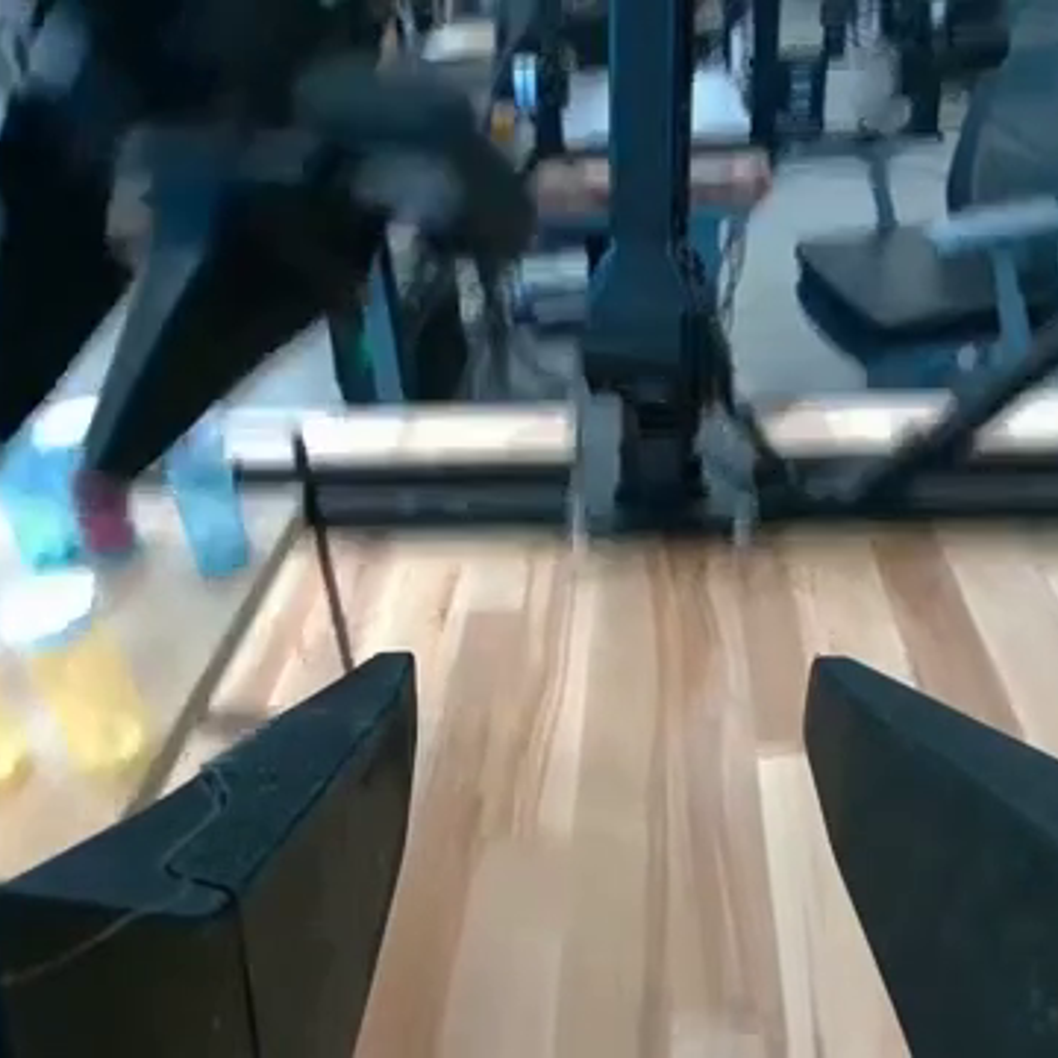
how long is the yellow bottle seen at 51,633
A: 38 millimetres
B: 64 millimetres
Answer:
B
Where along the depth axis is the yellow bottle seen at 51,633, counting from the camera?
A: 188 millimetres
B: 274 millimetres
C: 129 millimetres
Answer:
B
